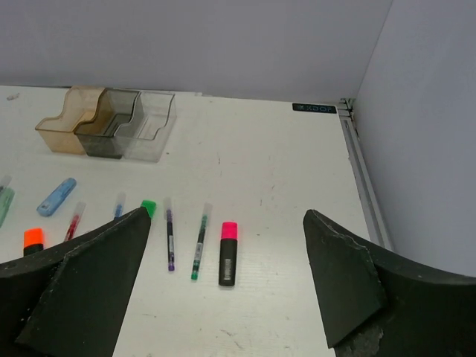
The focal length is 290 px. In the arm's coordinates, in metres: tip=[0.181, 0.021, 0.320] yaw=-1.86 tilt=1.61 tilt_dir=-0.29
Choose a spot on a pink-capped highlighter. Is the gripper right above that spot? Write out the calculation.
Pink-capped highlighter: pixel (228, 245)
Where the gripper would land: (232, 351)
Gap right in the image ≈ -0.007 m
Gap up in the image ≈ 0.147 m
Image right, in the arm's axes = (cos(yaw), sin(yaw)) = (cos(-1.86), sin(-1.86)) = (-0.285, -0.958)
Image up, in the arm's axes = (-sin(yaw), cos(yaw)) = (0.958, -0.285)
Move = gap right × image right + gap up × image up = -0.007 × (-0.285, -0.958) + 0.147 × (0.958, -0.285) = (0.143, -0.035) m
New position = tip + move = (0.181, 0.021) + (0.143, -0.035) = (0.324, -0.014) m
Length of the move = √(0.143² + (-0.035)²) = 0.147 m
Lined up (within 0.02 m)? 0.147 ≥ 0.02, so no
